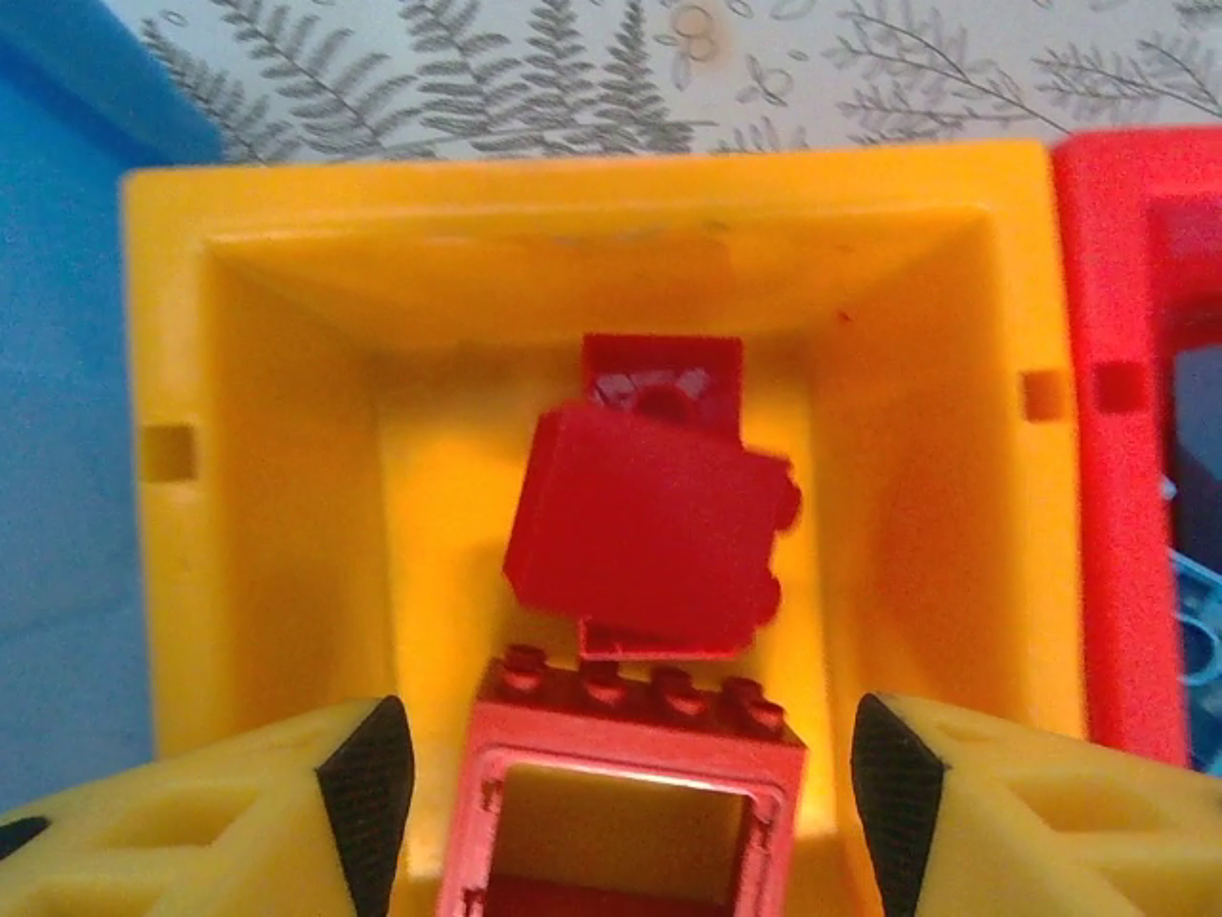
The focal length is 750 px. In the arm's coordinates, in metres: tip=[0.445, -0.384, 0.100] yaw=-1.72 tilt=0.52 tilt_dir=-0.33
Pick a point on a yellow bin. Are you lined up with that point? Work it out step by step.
Yellow bin: pixel (191, 574)
Going straight down, the gripper lands at: (603, 652)
Offset right in the image ≈ -0.054 m
Offset up in the image ≈ 0.020 m
Image right, in the arm's axes = (cos(yaw), sin(yaw)) = (cos(-1.72), sin(-1.72)) = (-0.149, -0.989)
Image up, in the arm's axes = (-sin(yaw), cos(yaw)) = (0.989, -0.149)
Move = offset right × image right + offset up × image up = -0.054 × (-0.149, -0.989) + 0.020 × (0.989, -0.149) = (0.028, 0.050) m
Target = tip + move = (0.445, -0.384) + (0.028, 0.050) = (0.473, -0.334) m
Distance to move = √(0.028² + 0.050²) = 0.057 m
Lined up (within 0.02 m)? 0.057 ≥ 0.02, so no
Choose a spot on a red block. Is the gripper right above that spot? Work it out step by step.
Red block: pixel (650, 526)
Going straight down, the gripper lands at: (603, 652)
Offset right in the image ≈ 0.005 m
Offset up in the image ≈ 0.025 m
Image right, in the arm's axes = (cos(yaw), sin(yaw)) = (cos(-1.72), sin(-1.72)) = (-0.149, -0.989)
Image up, in the arm's axes = (-sin(yaw), cos(yaw)) = (0.989, -0.149)
Move = offset right × image right + offset up × image up = 0.005 × (-0.149, -0.989) + 0.025 × (0.989, -0.149) = (0.024, -0.009) m
Target = tip + move = (0.445, -0.384) + (0.024, -0.009) = (0.469, -0.393) m
Distance to move = √(0.024² + (-0.009)²) = 0.026 m
Lined up (within 0.02 m)? 0.026 ≥ 0.02, so no
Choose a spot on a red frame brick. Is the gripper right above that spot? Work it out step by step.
Red frame brick: pixel (621, 822)
Going straight down, the gripper lands at: (603, 652)
Offset right in the image ≈ 0.006 m
Offset up in the image ≈ -0.044 m
Image right, in the arm's axes = (cos(yaw), sin(yaw)) = (cos(-1.72), sin(-1.72)) = (-0.149, -0.989)
Image up, in the arm's axes = (-sin(yaw), cos(yaw)) = (0.989, -0.149)
Move = offset right × image right + offset up × image up = 0.006 × (-0.149, -0.989) + (-0.044) × (0.989, -0.149) = (-0.044, 0.001) m
Target = tip + move = (0.445, -0.384) + (-0.044, 0.001) = (0.401, -0.383) m
Distance to move = √((-0.044)² + 0.001²) = 0.044 m
Lined up (within 0.02 m)? 0.044 ≥ 0.02, so no
